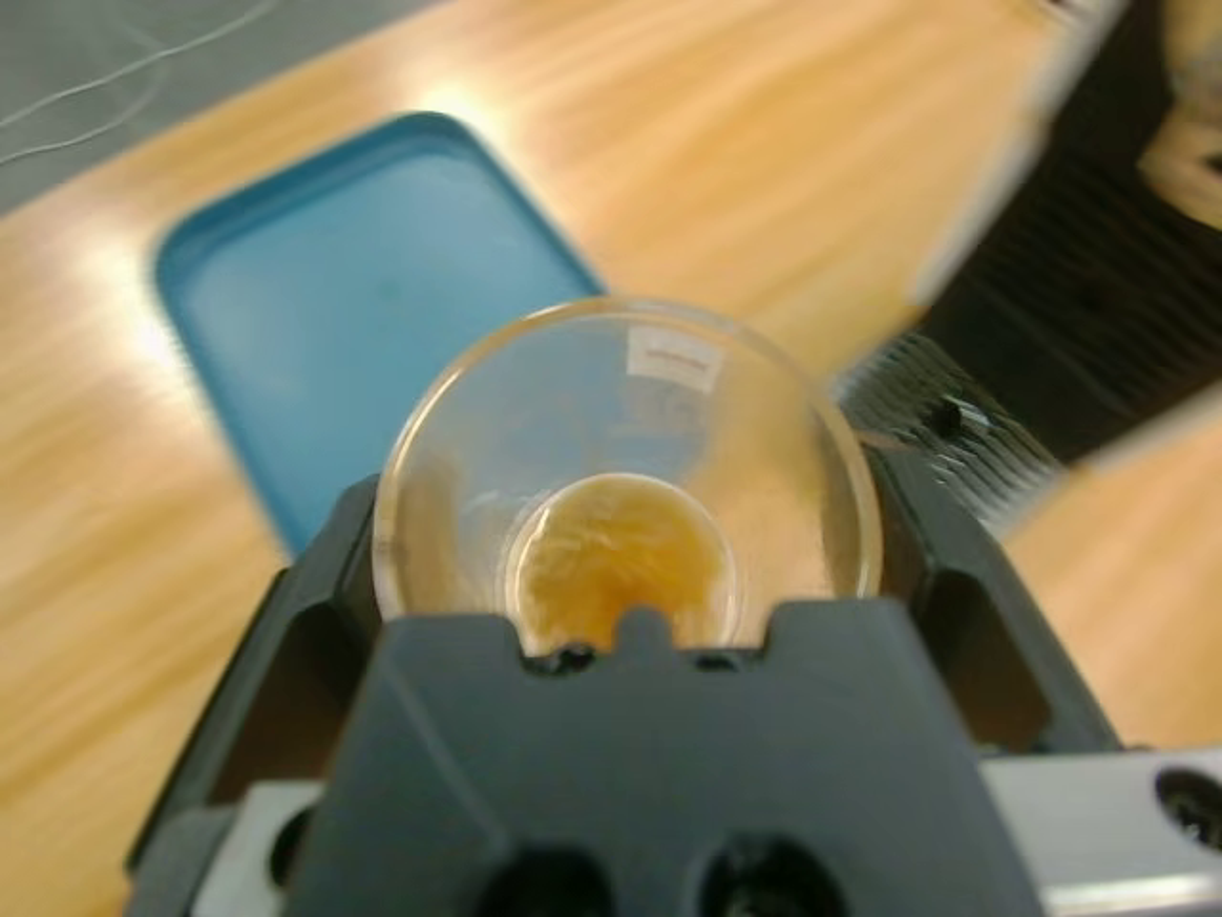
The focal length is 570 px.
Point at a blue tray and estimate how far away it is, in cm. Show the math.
Location: (325, 287)
Edges: (215, 408), (497, 165)
Size in the image = sqrt((497 - 215)**2 + (408 - 165)**2) = 372 px
Real size ~ 17.3 cm
Distance = focal length * real size / size in the image = 570 * 17.3 / 372 = 26.5 cm
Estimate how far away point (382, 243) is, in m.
0.27
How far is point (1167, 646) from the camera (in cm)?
21.9
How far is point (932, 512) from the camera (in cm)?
8.8
